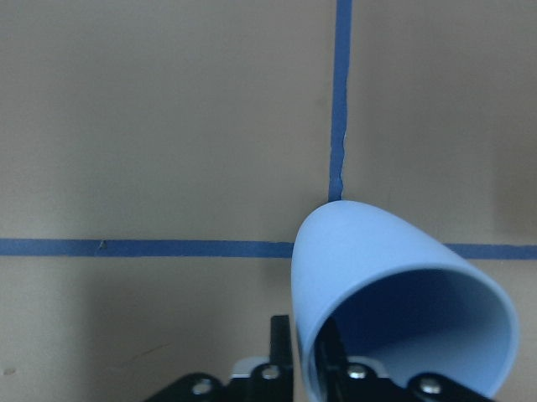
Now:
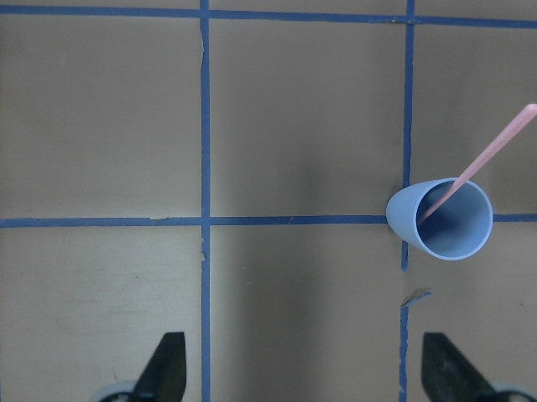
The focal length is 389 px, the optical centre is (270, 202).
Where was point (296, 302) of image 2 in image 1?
out of view
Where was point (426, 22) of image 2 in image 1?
out of view
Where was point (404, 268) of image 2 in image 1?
hidden
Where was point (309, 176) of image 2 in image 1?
[142, 161]
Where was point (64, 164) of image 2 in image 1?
out of view
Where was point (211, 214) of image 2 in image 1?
out of view
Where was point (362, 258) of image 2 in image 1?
[248, 326]
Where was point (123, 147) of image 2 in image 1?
out of view
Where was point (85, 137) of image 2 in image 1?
out of view
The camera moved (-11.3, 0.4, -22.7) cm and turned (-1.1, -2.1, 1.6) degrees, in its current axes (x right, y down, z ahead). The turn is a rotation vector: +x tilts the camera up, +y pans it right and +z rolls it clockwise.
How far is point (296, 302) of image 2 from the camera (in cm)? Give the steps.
In image 1: out of view, so can't triangulate
Depth by eye ≈ 46.4 cm
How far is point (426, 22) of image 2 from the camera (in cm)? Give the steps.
In image 1: out of view, so can't triangulate
Depth by eye ≈ 46.0 cm
